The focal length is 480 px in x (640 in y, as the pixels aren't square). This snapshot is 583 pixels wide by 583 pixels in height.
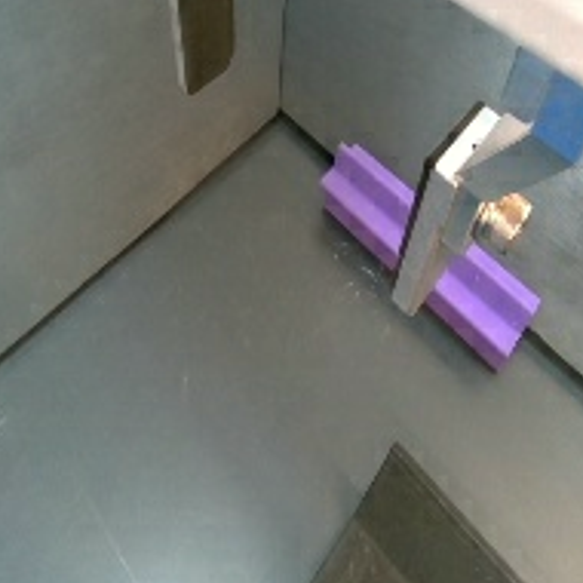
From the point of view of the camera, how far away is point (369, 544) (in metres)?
0.27

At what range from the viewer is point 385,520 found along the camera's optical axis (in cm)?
26.1

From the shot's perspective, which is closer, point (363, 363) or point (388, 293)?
point (363, 363)

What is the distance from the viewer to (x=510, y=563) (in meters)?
0.27

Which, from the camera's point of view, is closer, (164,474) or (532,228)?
(164,474)

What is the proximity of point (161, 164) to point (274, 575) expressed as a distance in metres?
0.22

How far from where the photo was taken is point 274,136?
0.40 m

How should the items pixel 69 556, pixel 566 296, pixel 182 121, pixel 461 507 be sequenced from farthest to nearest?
1. pixel 182 121
2. pixel 566 296
3. pixel 461 507
4. pixel 69 556

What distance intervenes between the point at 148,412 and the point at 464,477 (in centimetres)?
19.1

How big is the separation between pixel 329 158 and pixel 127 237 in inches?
6.57

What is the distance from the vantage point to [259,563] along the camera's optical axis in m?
0.27

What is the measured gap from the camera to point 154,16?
0.33 metres

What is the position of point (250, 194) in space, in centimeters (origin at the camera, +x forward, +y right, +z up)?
(37.3, -3.3, 5.7)

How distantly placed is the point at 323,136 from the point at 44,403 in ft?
0.82

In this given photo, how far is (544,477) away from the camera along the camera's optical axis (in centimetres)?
29.1

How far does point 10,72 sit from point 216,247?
15.8 centimetres

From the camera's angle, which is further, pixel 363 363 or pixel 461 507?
pixel 363 363

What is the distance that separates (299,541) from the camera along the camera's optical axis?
270 mm

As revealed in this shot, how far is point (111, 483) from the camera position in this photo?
278mm

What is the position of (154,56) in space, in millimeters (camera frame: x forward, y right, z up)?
(336, -99, 128)

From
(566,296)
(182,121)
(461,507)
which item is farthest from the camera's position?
(182,121)

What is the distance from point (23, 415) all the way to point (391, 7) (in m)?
0.33

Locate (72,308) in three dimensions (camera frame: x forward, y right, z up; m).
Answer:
(0.324, -0.151, -0.009)
